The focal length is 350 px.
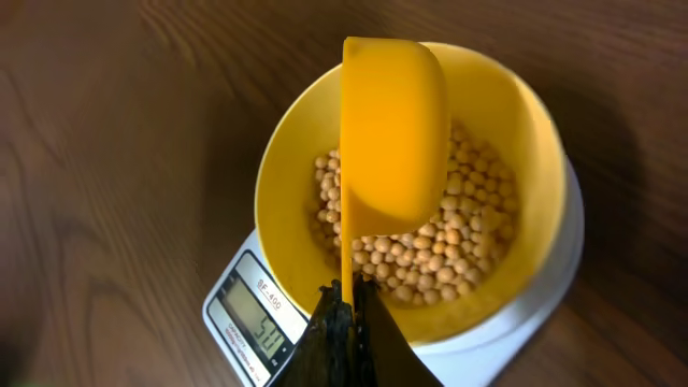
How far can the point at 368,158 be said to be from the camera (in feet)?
0.303

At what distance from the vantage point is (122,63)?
15.90 inches

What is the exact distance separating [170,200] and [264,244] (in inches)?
7.67

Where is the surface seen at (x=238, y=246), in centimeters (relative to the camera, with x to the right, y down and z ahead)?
(-7.6, 4.1, 25.9)

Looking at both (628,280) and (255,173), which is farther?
(255,173)

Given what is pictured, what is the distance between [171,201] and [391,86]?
265 mm

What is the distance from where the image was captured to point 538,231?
0.115 m

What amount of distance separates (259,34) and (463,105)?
0.783ft

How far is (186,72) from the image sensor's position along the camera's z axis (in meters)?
0.347

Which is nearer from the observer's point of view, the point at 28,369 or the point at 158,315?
the point at 158,315

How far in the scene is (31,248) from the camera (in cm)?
37.2

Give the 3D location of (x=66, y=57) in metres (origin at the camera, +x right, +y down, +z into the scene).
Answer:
(-0.374, -0.183, 0.470)

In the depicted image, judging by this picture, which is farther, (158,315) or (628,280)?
(158,315)

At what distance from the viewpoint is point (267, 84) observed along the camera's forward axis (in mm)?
296

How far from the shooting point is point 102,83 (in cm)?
41.0

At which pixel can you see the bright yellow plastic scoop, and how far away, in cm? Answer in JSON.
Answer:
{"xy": [392, 118], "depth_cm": 9.4}

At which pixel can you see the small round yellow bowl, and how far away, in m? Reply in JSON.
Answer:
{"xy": [538, 140], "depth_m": 0.114}

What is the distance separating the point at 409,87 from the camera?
0.314ft

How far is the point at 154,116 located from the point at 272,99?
0.474ft
